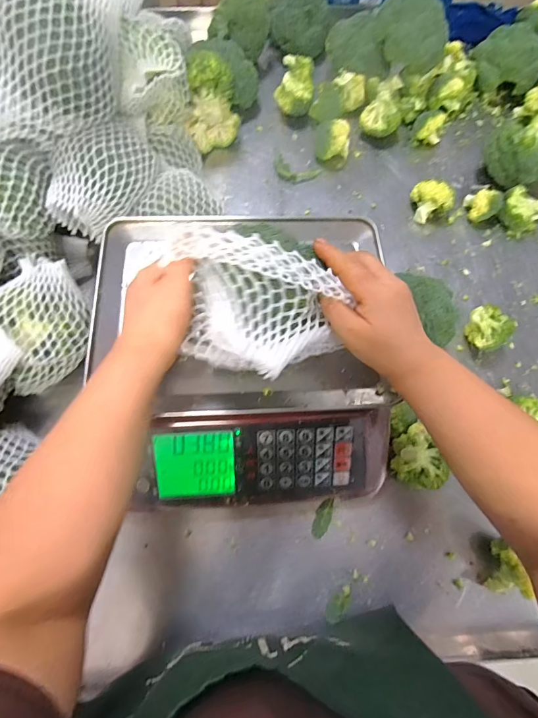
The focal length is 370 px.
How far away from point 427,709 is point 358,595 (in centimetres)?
25.7

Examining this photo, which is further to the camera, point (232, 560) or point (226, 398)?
point (232, 560)

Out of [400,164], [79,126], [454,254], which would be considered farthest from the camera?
[400,164]

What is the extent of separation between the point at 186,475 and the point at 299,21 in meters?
0.838

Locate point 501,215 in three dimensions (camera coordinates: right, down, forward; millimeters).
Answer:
(396, -246, 628)

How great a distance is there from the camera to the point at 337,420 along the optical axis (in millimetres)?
411

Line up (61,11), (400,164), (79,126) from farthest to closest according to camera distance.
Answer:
(400,164), (79,126), (61,11)

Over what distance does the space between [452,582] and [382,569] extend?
84mm

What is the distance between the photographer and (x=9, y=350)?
1.368 ft

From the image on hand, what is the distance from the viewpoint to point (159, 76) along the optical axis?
463mm

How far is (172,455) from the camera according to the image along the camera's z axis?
41.1 centimetres

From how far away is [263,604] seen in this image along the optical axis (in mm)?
427

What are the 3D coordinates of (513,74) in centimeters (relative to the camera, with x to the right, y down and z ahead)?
(47.0, -54.7, 69.7)

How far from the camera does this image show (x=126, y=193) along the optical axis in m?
0.480

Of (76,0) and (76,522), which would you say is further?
(76,0)

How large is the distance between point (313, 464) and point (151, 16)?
809 mm

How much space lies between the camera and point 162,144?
1.737 feet

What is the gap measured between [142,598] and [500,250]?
0.726 m

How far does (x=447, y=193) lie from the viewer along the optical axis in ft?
1.930

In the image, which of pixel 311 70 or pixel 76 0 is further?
pixel 311 70

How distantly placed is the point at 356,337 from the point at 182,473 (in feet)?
0.822

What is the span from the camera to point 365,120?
26.34 inches

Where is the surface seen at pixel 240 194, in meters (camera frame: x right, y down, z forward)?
(-0.051, -0.286, 0.628)
